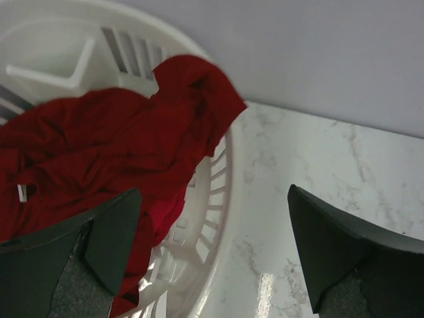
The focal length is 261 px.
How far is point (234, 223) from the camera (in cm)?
26.6
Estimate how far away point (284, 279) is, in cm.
40.7
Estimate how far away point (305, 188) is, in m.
0.437
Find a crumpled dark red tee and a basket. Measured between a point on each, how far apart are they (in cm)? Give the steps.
Crumpled dark red tee: pixel (120, 146), depth ≈ 37.3 cm
Basket: pixel (39, 39), depth ≈ 32.5 cm
Offset in the image plane ≈ 15.7 cm
Depth offset = 37.3 - 32.5 = 4.8 cm
Total distance = sqrt(offset in the image plane^2 + depth offset^2) = sqrt(15.7^2 + 4.8^2) = 16.4 cm
